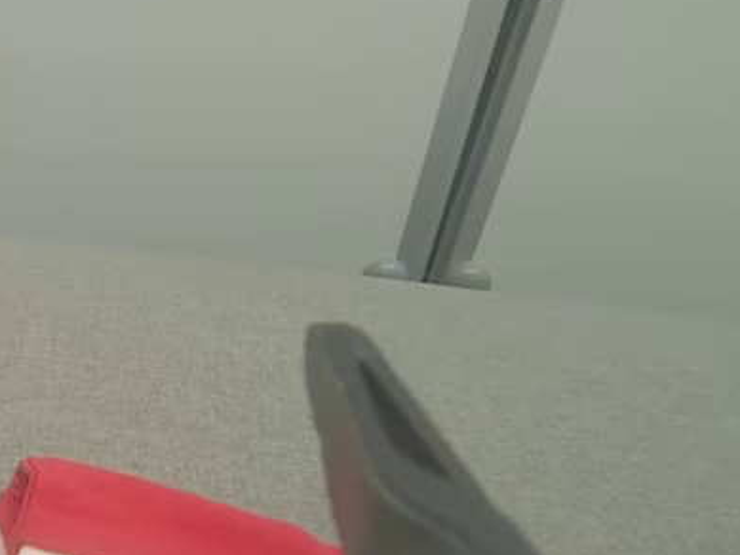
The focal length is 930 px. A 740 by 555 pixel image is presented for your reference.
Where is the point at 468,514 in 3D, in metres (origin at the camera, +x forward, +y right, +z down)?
(0.081, 0.008, 0.020)

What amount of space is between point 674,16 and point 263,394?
567 millimetres

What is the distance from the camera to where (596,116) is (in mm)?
803

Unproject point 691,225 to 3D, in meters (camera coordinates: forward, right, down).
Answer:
(0.866, 0.263, -0.044)

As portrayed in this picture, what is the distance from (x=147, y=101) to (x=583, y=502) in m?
0.48

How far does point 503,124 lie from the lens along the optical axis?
2.579 feet

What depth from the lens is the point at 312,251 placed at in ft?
2.55

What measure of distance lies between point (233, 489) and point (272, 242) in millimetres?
489

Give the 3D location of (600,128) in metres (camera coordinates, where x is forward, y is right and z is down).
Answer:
(0.808, 0.178, -0.119)

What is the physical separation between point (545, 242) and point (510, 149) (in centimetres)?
9.2

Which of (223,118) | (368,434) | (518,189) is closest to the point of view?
(368,434)

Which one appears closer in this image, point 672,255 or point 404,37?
point 404,37

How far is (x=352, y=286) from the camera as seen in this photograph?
17.75 inches

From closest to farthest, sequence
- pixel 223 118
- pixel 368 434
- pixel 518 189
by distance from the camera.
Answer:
pixel 368 434 < pixel 223 118 < pixel 518 189

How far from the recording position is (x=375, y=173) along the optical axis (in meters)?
0.77

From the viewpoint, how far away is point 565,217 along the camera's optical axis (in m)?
0.84

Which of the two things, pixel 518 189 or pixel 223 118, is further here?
pixel 518 189

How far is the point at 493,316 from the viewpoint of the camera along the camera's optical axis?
0.46 metres

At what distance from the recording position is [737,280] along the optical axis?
90.1 centimetres

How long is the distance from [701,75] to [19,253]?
1.942 ft

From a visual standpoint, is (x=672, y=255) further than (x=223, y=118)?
Yes

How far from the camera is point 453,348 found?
412mm
